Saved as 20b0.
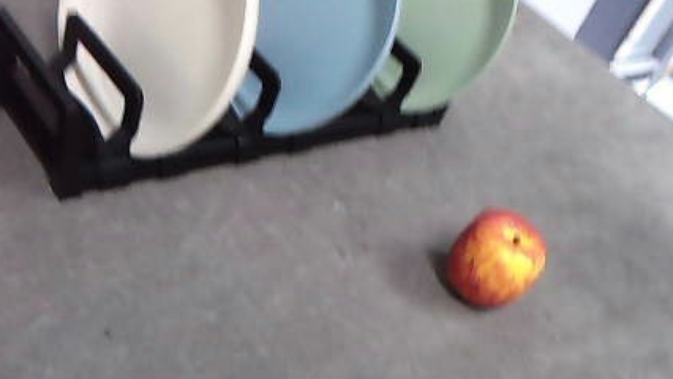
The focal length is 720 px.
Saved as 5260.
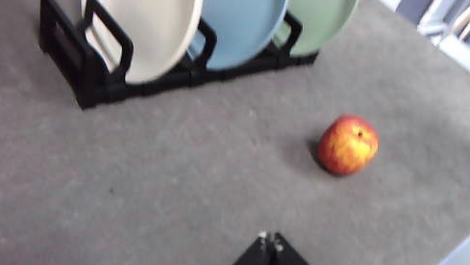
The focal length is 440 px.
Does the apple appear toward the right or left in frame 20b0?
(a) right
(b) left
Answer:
a
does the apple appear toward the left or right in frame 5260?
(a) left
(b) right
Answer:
b
